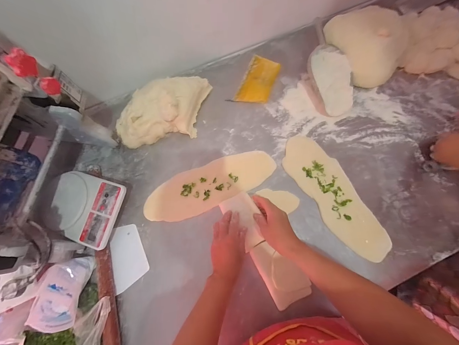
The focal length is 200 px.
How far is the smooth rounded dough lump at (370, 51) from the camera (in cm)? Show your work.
Edges: (337, 14), (383, 83)
Actual size ≈ 25.4 cm
Size in the image = √((383 - 337)² + (83 - 14)²) = 83 px
Distance from the camera = focal length × actual size / size in the image = 200 × 25.4 / 83 = 61.2 cm
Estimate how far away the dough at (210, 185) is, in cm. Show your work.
Edges: (144, 214), (270, 156)
Actual size ≈ 37.5 cm
Size in the image = √((270 - 144)² + (214 - 156)²) = 139 px
Distance from the camera = focal length × actual size / size in the image = 200 × 37.5 / 139 = 54.0 cm
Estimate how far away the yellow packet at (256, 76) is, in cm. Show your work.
Edges: (265, 58), (246, 102)
Actual size ≈ 15.3 cm
Size in the image = √((265 - 246)² + (102 - 58)²) = 48 px
Distance from the camera = focal length × actual size / size in the image = 200 × 15.3 / 48 = 63.8 cm
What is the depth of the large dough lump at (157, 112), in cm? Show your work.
Edges: (118, 135), (211, 86)
Actual size ≈ 29.9 cm
Size in the image = √((211 - 118)² + (135 - 86)²) = 105 px
Distance from the camera = focal length × actual size / size in the image = 200 × 29.9 / 105 = 57.0 cm
